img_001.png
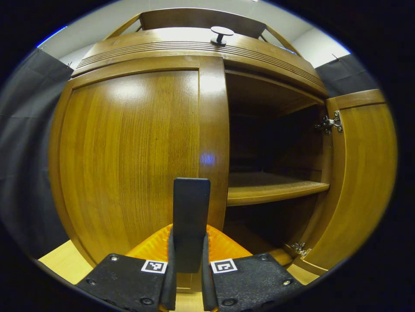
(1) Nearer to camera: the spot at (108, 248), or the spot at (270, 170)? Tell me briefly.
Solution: The spot at (108, 248).
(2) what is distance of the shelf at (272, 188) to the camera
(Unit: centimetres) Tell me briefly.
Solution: Around 23.7 centimeters.
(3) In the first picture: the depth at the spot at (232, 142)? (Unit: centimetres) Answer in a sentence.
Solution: It's about 55.9 centimeters away.
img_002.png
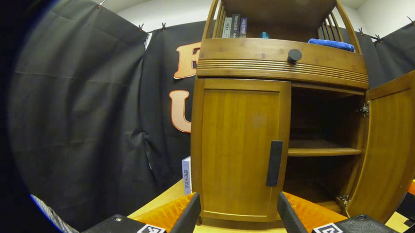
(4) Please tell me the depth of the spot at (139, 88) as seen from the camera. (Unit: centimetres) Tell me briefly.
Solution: 115.0 centimeters or so.
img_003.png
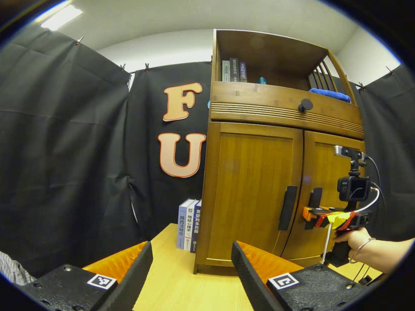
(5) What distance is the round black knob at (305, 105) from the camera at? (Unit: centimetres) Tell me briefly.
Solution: Roughly 39.3 centimeters from the viewpoint.
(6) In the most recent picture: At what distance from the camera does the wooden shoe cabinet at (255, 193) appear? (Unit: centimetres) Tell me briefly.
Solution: Around 43.3 centimeters.
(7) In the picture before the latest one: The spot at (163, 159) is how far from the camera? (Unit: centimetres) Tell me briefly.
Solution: Depth: 118.8 centimeters.
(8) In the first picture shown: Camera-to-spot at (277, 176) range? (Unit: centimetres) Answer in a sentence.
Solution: Its depth is about 40.0 centimeters.
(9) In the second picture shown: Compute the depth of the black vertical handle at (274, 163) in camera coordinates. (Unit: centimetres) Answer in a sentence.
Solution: It's roughly 36.1 centimeters from the lens.
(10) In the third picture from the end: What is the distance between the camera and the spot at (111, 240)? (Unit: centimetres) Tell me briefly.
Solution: Around 14.1 centimeters.
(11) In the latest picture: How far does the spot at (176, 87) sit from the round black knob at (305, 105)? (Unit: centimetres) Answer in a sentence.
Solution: It comes to 93.5 centimeters.
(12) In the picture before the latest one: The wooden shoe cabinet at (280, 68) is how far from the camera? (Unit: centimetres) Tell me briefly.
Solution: Roughly 39.5 centimeters.
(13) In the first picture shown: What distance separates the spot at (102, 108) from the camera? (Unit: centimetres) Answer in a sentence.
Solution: It's 14.0 centimeters away.
